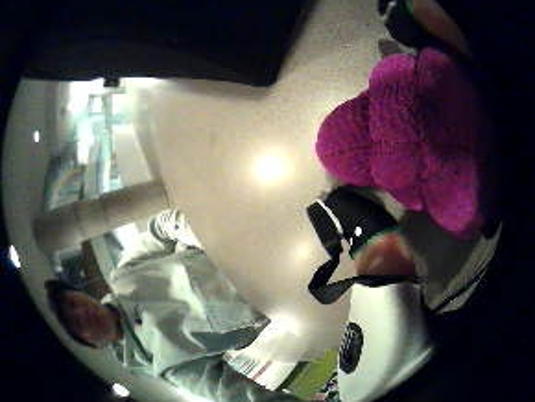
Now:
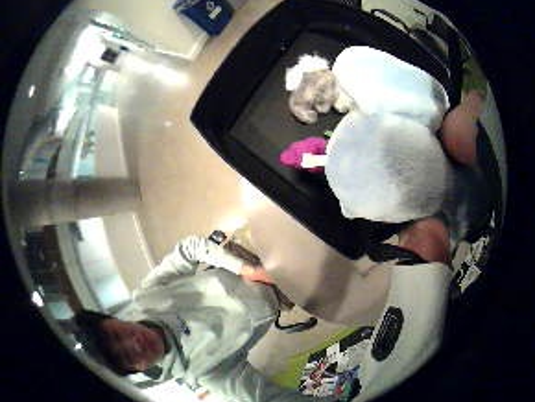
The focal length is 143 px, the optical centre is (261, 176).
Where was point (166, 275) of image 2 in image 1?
[138, 255]
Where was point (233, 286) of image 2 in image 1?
[204, 271]
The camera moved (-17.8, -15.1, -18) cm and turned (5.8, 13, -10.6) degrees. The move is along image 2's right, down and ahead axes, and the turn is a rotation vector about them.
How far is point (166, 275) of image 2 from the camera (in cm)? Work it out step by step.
Match in image 1: (138, 255)
Lens distortion: too large to triangulate
Estimated depth ≈ 40.2 cm
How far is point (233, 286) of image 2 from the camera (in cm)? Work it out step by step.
Match in image 1: (204, 271)
Lens distortion: too large to triangulate
Estimated depth ≈ 44.5 cm
